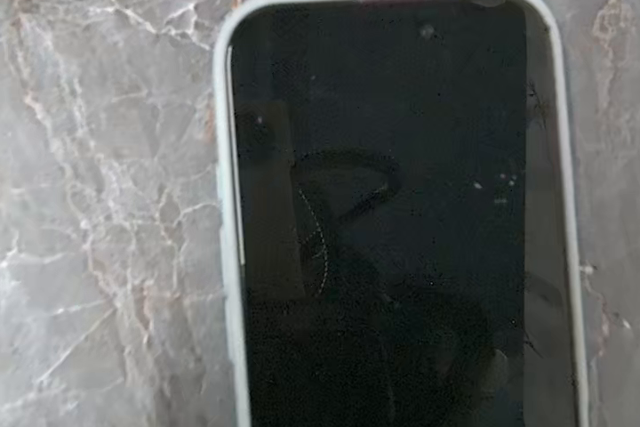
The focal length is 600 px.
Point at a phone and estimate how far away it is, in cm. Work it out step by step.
Position in the image: (407, 346)
Endpoints: (230, 351), (582, 329)
Apparent size = sqrt((582 - 230)^2 + (351 - 329)^2) = 353 px
Actual size: about 8.1 cm
Distance from the camera = focal length * actual size / apparent size = 600 * 8.1 / 353 = 13.8 cm
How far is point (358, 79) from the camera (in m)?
0.127
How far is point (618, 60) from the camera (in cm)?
14.5
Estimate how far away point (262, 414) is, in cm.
12.7
